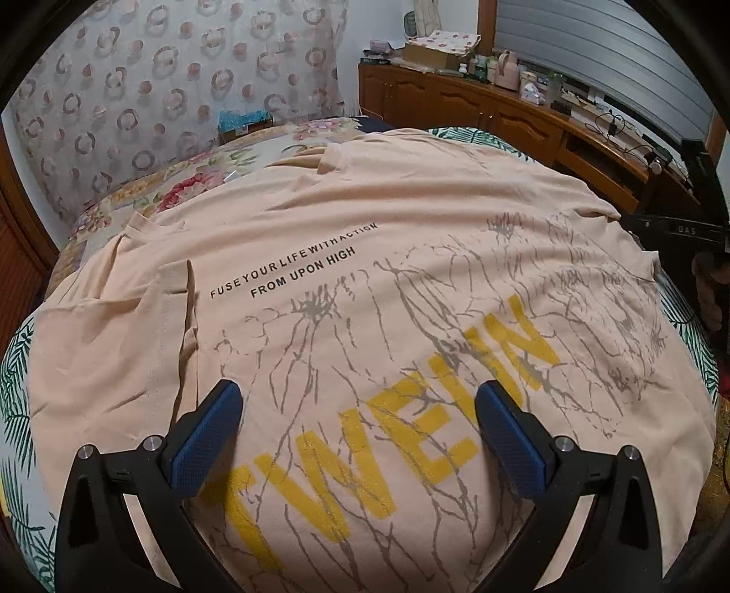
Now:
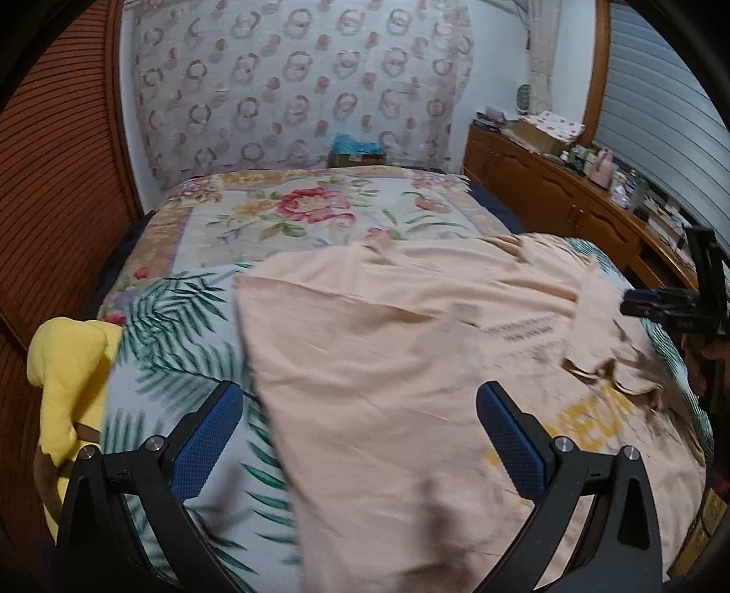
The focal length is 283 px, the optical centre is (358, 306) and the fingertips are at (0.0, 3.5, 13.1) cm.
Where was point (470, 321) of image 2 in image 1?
[177, 288]
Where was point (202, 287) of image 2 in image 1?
[27, 334]
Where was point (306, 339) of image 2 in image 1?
[57, 361]
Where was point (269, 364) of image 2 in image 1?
[32, 397]
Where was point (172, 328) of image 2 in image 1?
[14, 380]
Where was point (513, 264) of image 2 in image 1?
[307, 179]
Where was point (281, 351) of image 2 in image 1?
[44, 380]
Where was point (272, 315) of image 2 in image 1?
[44, 346]
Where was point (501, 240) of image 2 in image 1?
[302, 156]
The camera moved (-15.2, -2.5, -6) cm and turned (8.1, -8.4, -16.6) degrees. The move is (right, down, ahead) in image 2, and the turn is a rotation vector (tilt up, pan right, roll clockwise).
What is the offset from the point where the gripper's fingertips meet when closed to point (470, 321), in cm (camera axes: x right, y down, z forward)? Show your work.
In image 1: (177, 288)
Lens distortion: too large to triangulate
Depth ≈ 20.8 cm
Right of the camera ≈ 8.7 cm
Down from the camera ≈ 1.2 cm
Offset = (right, down, depth) − fingertips = (8.7, 1.2, 20.8) − (0.0, 3.5, 13.1) = (8.7, -2.3, 7.7) cm
Would the fingertips close on that exact spot? no
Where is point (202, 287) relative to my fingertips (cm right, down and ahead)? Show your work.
In image 1: (27, 334)
Lens distortion: too large to triangulate
Depth ≈ 21.7 cm
Right of the camera ≈ -13.5 cm
Down from the camera ≈ -1.6 cm
Offset = (right, down, depth) − fingertips = (-13.5, -1.6, 21.7) − (0.0, 3.5, 13.1) = (-13.5, -5.1, 8.6) cm
Would the fingertips close on that exact spot? no
